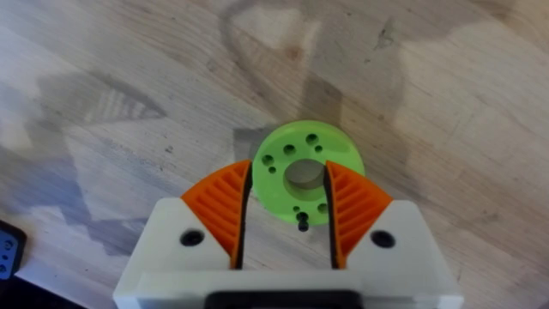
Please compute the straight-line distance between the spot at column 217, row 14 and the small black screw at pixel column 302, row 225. 0.173 metres
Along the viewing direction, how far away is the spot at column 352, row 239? 0.121 metres
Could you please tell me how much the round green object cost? Sorry, the photo can't show that.
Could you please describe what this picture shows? A white gripper with orange and black fingers is positioned around a round, bright green object with several holes, on a light wooden surface with shadows across it.
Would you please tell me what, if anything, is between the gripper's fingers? A round green disc with a hole in the middle is between the fingers, though it's hard to tell whether it is firmly held.
